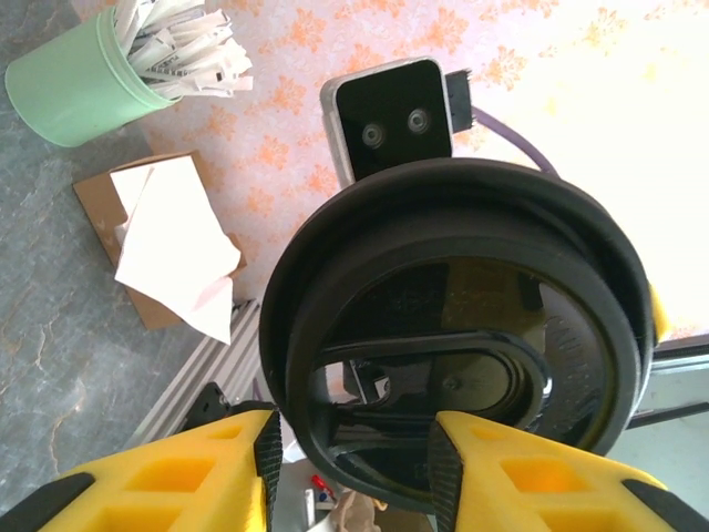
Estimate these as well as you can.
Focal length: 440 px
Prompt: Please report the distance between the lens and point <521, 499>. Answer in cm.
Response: 5.9

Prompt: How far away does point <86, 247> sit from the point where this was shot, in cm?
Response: 52.1

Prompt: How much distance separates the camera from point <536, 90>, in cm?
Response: 60.1

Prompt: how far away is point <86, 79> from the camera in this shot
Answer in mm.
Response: 449

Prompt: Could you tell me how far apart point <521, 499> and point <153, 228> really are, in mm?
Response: 587

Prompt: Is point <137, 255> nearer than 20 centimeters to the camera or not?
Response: No.

